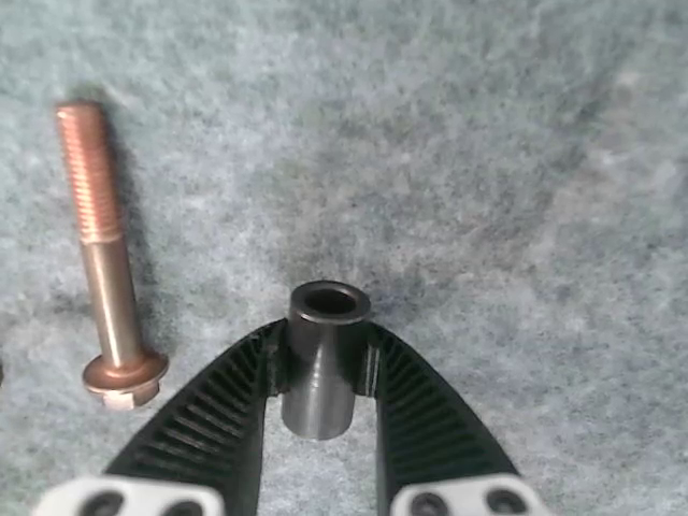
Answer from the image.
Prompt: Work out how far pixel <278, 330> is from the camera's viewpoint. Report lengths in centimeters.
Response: 12.4 centimetres

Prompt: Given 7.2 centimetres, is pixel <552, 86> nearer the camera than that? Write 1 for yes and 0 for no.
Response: 0

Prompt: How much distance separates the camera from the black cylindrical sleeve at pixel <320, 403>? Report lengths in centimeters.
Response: 11.7 centimetres

